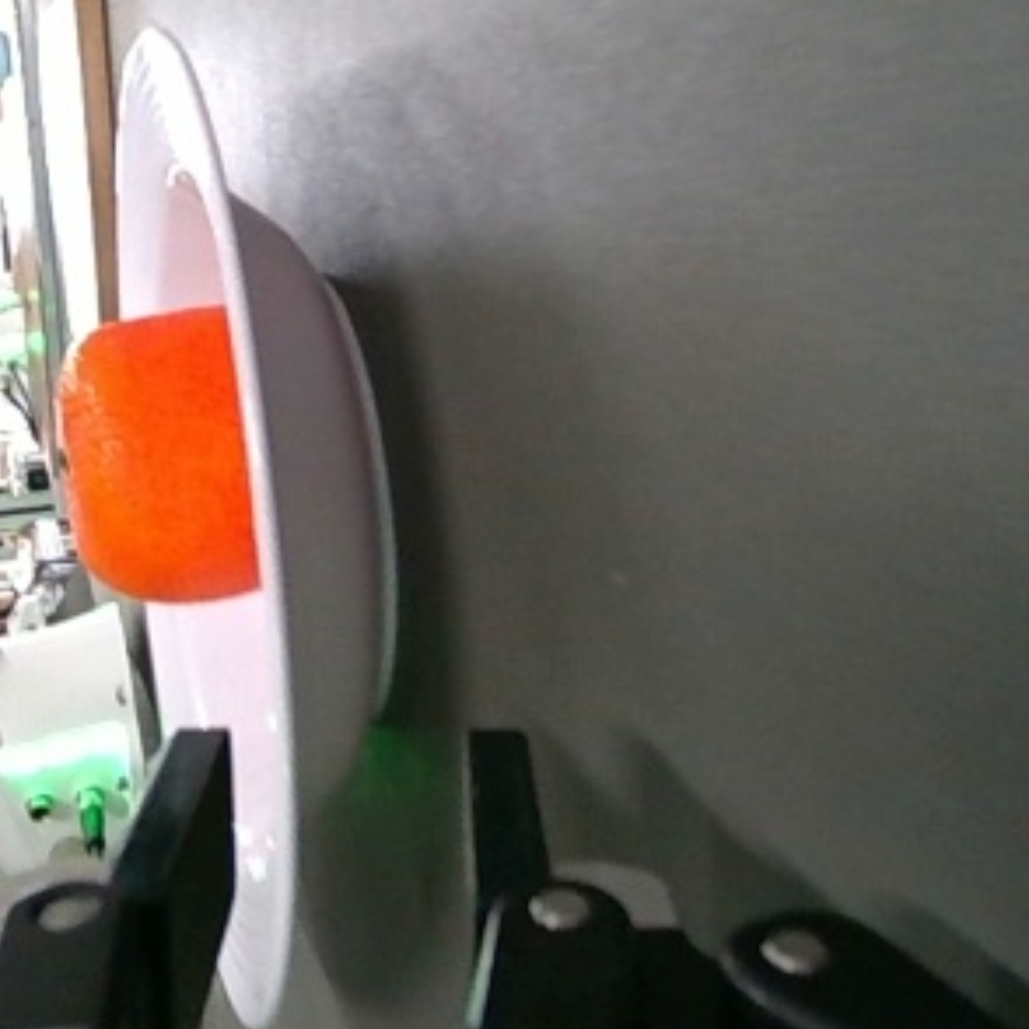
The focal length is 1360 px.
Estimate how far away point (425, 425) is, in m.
0.241
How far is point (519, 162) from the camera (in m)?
0.190
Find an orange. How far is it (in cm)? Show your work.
Location: (162, 460)
Edges: (136, 319), (176, 603)
Apparent size = sqrt((176 - 136)**2 + (603 - 319)**2) = 287 px
Real size ~ 6.1 cm
Distance from the camera = focal length * real size / apparent size = 1360 * 6.1 / 287 = 28.9 cm
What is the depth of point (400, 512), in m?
0.259
